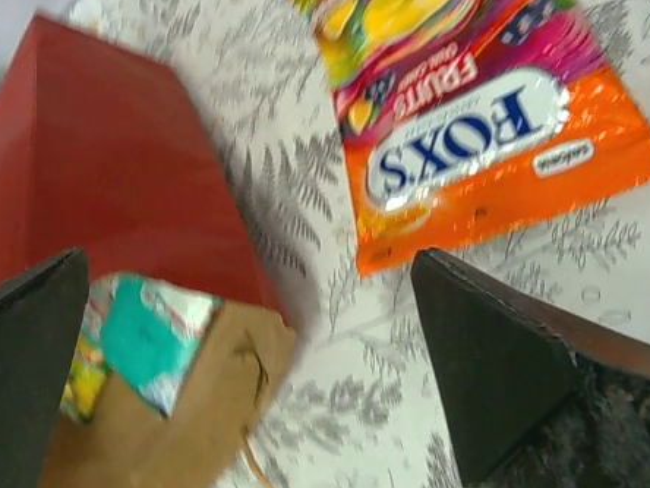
1. From the wrist camera's view, if the gripper slides right, is it moving away from or toward the orange candy pouch?
Toward.
2. Which sideways error, left or right from the camera's view, does the gripper have when the orange candy pouch is the reference?
Left.
